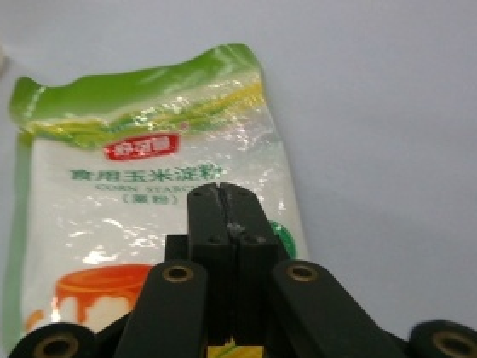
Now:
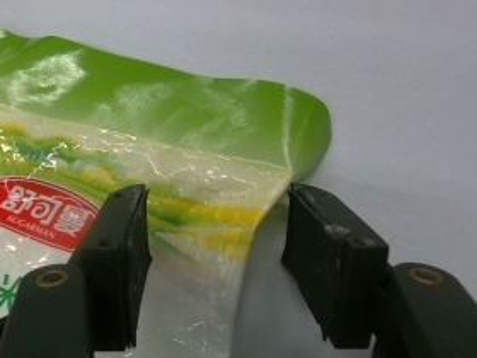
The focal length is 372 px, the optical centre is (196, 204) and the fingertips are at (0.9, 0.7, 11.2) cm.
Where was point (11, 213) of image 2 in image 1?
[125, 155]
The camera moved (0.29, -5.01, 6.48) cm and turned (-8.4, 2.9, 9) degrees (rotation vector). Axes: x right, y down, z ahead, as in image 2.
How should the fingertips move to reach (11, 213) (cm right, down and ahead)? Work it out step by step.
Same point in image 1: (125, 155)
Lens distortion: small
Without the rotation = (125, 155) rotated by (8.4, -2.9, -9) degrees = (91, 111)
Shift in y = 111 - 213 = -102 px
Pixels from centre = 111 - 204 = -93 px
Depth = (focal length * move down - pixels from centre * move ahead) / shift = (372 * (-5.01) - (-93) * 6.48) / (-102) = (-1863.72 - (-602.64)) / (-102) = -1261.08 / (-102) = 12.4 cm
Right of the camera = (x - centre x) * depth / focal length = (11 - 196) * 12.4 / 372 = -6.2 cm
Down from the camera = (y - centre y) * depth / focal length = (213 - 204) * 12.4 / 372 = 0.3 cm
Offset = (right, down, depth) - fingertips = (-6.2, 0.3, 12.4) - (0.9, 0.7, 11.2) = (-7.1, -0.4, 1.2) cm
Is that point where the fingertips would close? no
